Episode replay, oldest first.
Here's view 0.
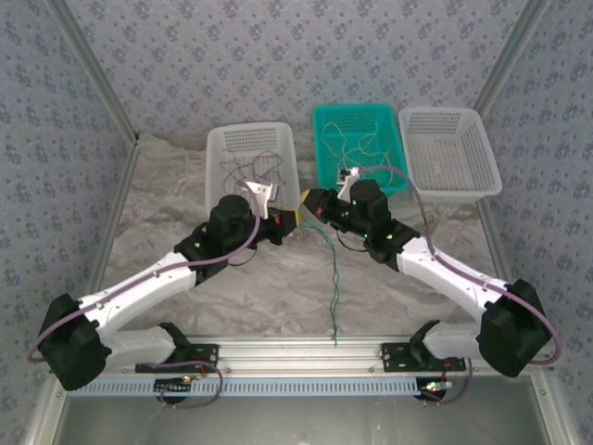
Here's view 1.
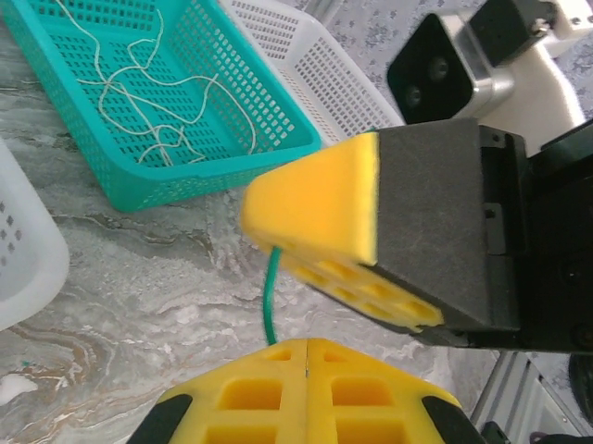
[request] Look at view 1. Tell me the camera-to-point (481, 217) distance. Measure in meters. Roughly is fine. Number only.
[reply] 0.09
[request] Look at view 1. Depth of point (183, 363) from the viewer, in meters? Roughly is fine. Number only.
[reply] 0.31
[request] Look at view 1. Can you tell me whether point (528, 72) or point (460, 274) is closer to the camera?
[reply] point (460, 274)
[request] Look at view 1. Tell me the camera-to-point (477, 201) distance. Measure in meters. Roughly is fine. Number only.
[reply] 0.09
